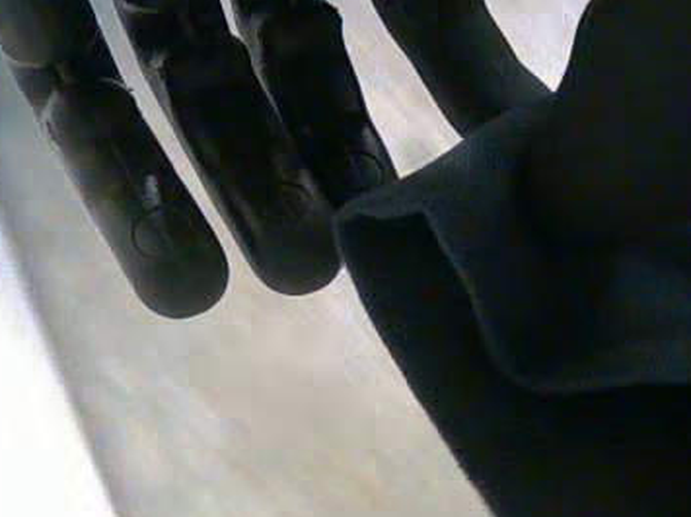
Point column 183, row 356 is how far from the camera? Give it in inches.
37.3
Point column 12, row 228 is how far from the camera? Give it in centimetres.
111.3
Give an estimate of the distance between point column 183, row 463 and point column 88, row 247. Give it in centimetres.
35.0
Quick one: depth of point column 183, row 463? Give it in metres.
0.886
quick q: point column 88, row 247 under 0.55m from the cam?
no
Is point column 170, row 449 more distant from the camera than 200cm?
no
